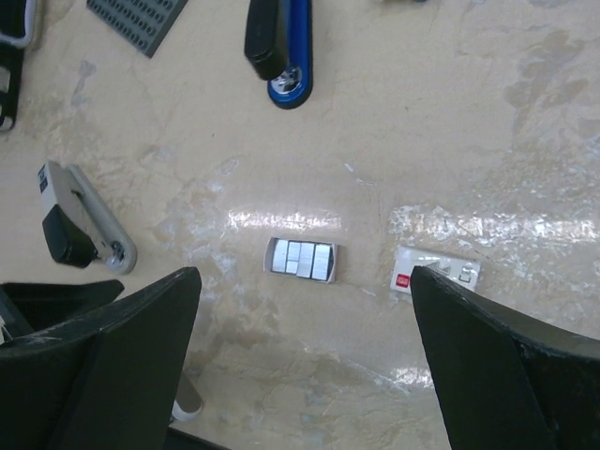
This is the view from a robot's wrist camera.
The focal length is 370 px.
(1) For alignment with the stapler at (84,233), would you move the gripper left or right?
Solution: Left, judging by the image.
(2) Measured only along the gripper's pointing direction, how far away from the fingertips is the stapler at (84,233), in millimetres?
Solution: Something like 129 millimeters.
